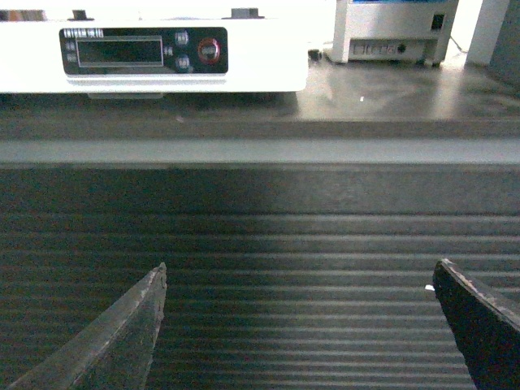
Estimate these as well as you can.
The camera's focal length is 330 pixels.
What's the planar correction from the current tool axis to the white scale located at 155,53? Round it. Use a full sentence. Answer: For a straight-on approach to the white scale located at 155,53, shift the end effector 10 centimeters left and 4 centimeters up.
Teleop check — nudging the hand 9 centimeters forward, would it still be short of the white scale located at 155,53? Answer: yes
